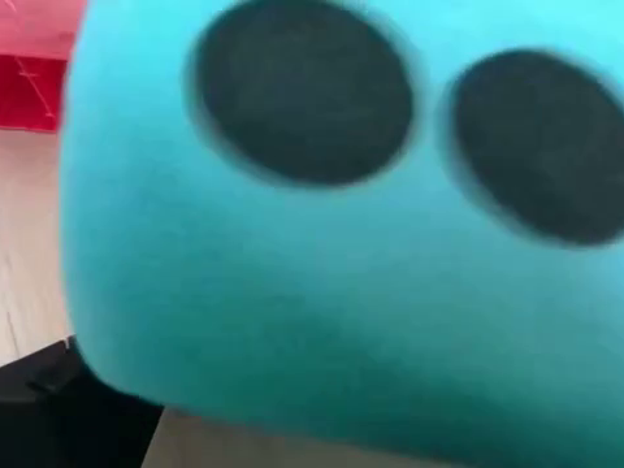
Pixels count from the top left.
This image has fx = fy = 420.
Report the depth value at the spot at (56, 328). I'd say 10.6 centimetres.
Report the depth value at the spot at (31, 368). I'd say 6.3 centimetres.
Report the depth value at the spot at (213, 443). I'd say 9.3 centimetres.
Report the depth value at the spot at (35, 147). I'd say 13.9 centimetres.
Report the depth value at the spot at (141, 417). I'd say 8.3 centimetres.
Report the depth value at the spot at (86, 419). I'd say 6.6 centimetres.
